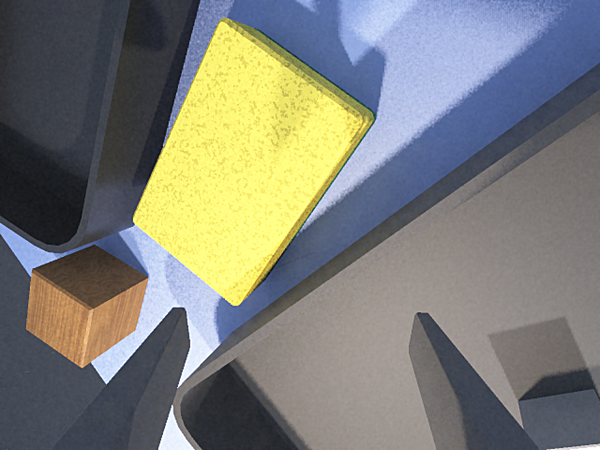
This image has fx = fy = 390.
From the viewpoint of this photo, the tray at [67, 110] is 24.1 cm away.
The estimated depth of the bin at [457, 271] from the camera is 18.4 cm.
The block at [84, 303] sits 22.0 cm from the camera.
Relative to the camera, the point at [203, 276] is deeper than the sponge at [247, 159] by 2.7 cm.
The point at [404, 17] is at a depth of 16.6 cm.
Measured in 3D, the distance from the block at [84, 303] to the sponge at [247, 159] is 13.0 cm.
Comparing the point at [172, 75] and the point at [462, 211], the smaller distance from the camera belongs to the point at [462, 211].
